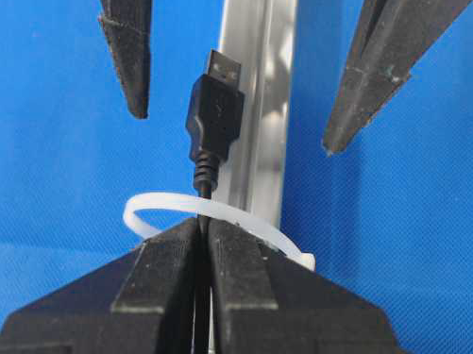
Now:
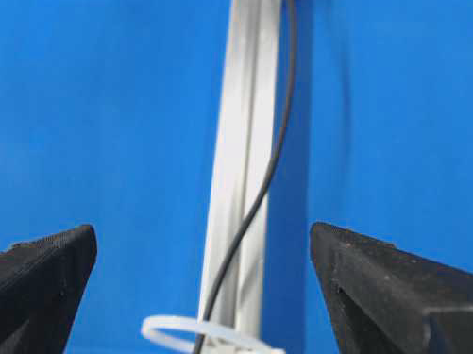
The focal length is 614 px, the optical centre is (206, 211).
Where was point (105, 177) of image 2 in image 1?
[79, 34]
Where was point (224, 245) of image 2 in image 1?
hidden
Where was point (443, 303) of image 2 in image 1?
on the gripper
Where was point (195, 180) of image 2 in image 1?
[196, 44]
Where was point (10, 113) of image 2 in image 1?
out of view
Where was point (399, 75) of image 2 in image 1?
out of view
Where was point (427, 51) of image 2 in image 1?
out of view
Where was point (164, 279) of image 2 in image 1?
[152, 166]
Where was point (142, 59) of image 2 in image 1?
out of view
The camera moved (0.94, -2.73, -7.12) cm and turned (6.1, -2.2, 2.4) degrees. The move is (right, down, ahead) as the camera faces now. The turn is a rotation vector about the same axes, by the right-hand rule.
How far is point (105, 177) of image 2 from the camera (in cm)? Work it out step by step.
In image 1: (79, 34)
Lens distortion: small
Corrected for the turn = (79, 34) rotated by (-6.1, 2.2, -2.4) degrees = (100, 109)
Parallax in y = 109 − 177 = -68 px
Pixels from centre = 109 − 211 = -102 px
Depth = (focal length × move down − pixels from centre × move ahead) / parallax = (614 × (-2.73) − (-102) × (-7.12)) / (-68) = (-1676.22 − 726.24) / (-68) = -2402.46 / (-68) = 35.3 cm
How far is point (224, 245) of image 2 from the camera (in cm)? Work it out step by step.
In image 1: hidden, so can't triangulate
Estimated depth ≈ 31.1 cm
